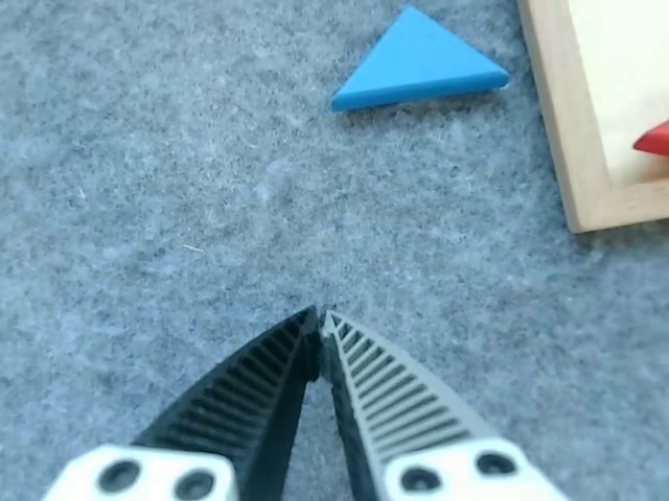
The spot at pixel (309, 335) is 0.015 metres above the work surface.
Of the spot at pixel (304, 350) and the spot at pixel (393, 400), the spot at pixel (304, 350) is lower.
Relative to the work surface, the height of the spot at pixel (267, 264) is 0.000 metres.
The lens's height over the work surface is 0.132 metres.
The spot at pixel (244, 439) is 0.049 metres above the work surface.
